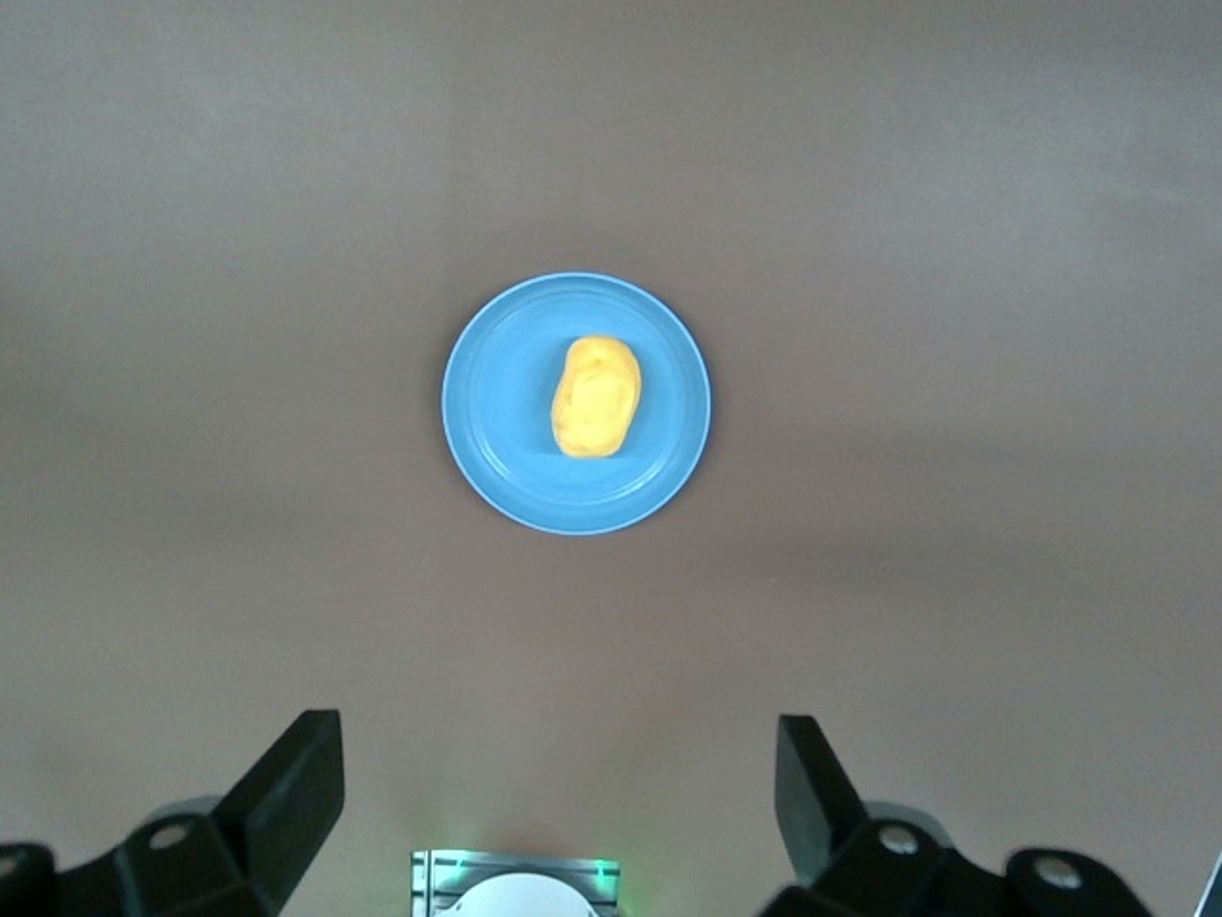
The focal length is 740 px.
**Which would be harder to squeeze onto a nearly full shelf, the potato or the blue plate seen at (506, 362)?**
the blue plate

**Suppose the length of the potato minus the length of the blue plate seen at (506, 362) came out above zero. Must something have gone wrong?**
yes

